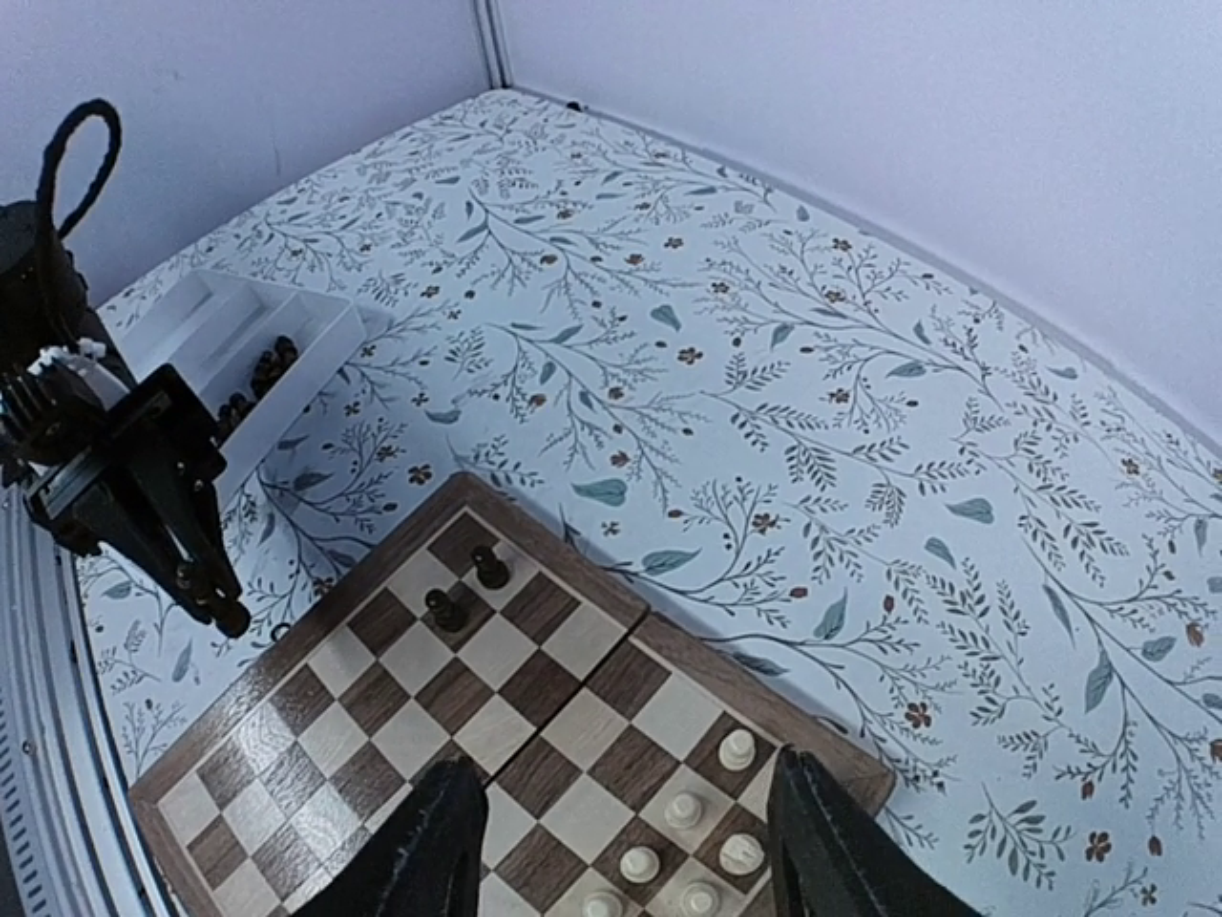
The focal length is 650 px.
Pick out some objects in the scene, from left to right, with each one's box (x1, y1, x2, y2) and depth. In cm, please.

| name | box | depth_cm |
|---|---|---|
| white plastic box | [118, 271, 365, 508] | 51.6 |
| wooden chessboard | [130, 474, 894, 917] | 26.8 |
| black chess piece | [250, 350, 281, 399] | 47.5 |
| black chess piece | [424, 588, 470, 632] | 30.3 |
| black chess piece | [472, 546, 512, 590] | 31.8 |
| white chess piece | [621, 846, 661, 885] | 23.1 |
| white chess piece | [664, 793, 705, 829] | 24.4 |
| white chess piece | [718, 728, 756, 772] | 25.6 |
| white chess piece | [720, 833, 766, 877] | 23.0 |

